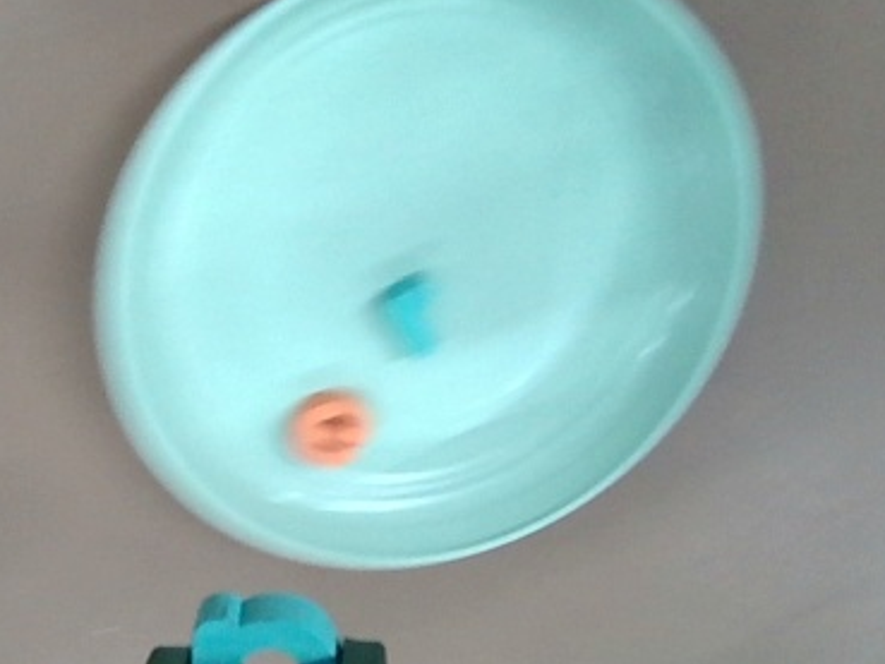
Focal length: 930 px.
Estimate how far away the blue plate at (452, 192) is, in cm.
26.3
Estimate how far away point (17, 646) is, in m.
0.33
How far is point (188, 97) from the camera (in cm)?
23.3
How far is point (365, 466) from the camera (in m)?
0.32
